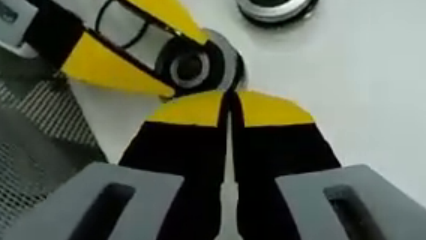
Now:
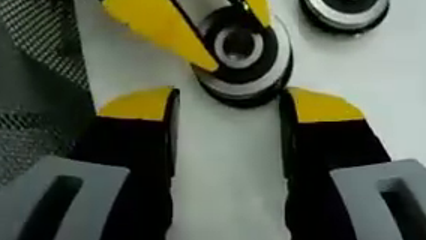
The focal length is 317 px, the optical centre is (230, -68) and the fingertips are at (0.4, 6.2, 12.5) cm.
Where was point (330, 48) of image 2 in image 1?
[278, 41]
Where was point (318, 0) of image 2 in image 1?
[249, 3]
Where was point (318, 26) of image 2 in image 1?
[259, 25]
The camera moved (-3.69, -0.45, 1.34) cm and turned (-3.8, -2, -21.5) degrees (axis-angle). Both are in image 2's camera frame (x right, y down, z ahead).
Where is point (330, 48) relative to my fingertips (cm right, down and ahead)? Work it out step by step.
Match in image 1: (278, 41)
Lens distortion: too large to triangulate
Estimated depth ≈ 13.6 cm
Right of the camera ≈ 4.7 cm
Down from the camera ≈ 5.4 cm
Offset = (right, down, depth) - fingertips = (4.7, 5.4, 13.6) - (0.4, 6.2, 12.5) = (4.3, -0.8, 1.1) cm
Between the fingers? maybe
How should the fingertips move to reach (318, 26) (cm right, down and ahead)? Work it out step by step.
Match in image 1: (259, 25)
Lens distortion: too large to triangulate
Estimated depth ≈ 13.7 cm
Right of the camera ≈ 4.1 cm
Down from the camera ≈ 4.3 cm
Offset = (right, down, depth) - fingertips = (4.1, 4.3, 13.7) - (0.4, 6.2, 12.5) = (3.7, -1.9, 1.2) cm
Between the fingers? no
